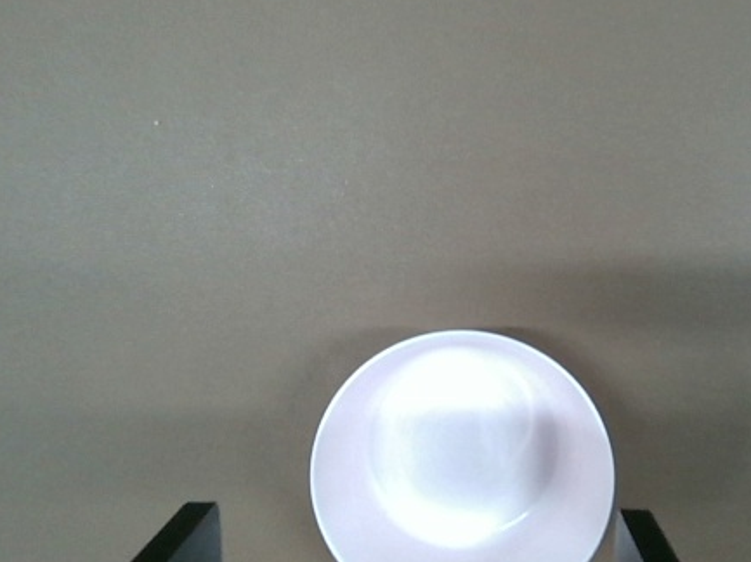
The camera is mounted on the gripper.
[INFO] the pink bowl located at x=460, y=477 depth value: 12.0 inches
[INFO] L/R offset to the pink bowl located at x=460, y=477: right by 0.4 inches
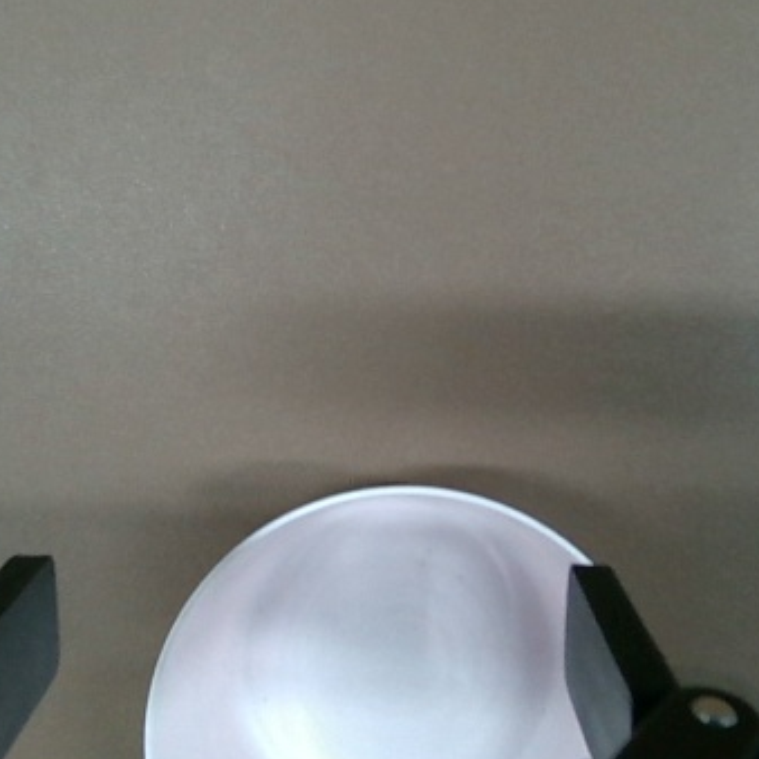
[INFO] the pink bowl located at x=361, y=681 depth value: 9.4 inches
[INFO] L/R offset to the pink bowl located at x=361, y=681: right by 0.3 inches
